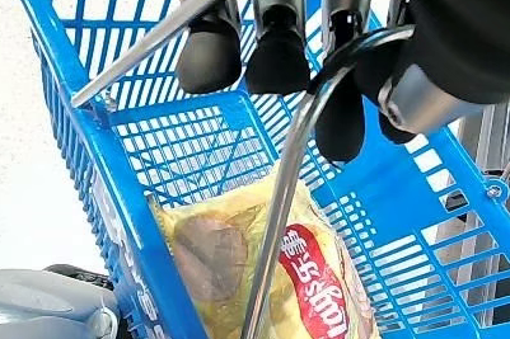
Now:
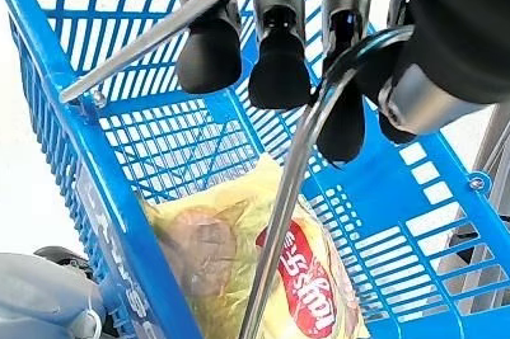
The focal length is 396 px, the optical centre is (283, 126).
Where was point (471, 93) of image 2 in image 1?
on the gripper
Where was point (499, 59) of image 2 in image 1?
on the gripper
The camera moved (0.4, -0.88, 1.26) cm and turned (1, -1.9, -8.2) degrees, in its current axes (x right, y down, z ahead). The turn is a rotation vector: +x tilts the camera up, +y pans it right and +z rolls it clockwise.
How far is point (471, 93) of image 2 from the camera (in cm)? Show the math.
In image 1: it moves with the camera, so can't triangulate
Depth: about 8.1 cm
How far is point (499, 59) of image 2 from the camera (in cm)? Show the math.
In image 1: it moves with the camera, so can't triangulate
Depth: about 6.8 cm
